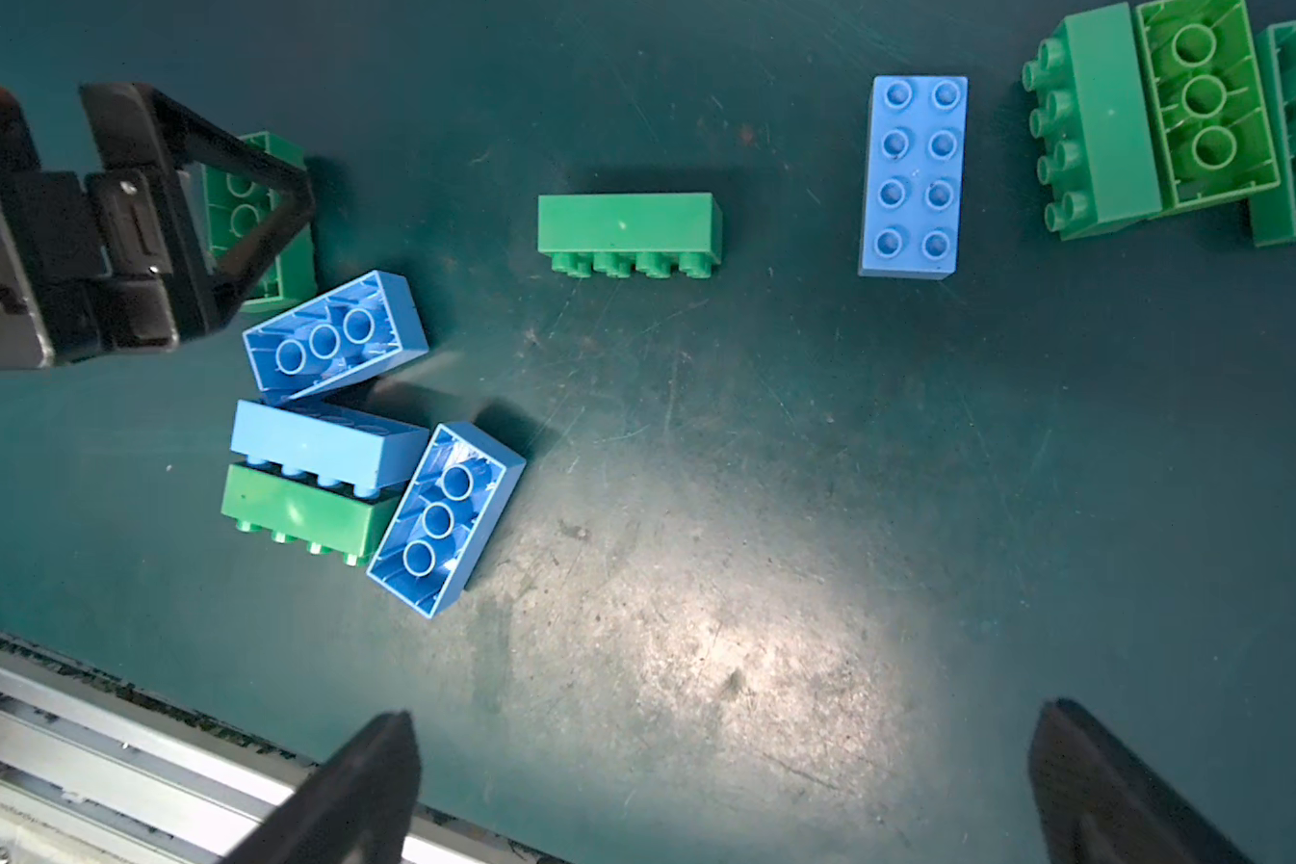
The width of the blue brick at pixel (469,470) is 38 millimetres.
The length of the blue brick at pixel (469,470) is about 69 millimetres.
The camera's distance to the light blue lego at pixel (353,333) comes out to 256 millimetres.
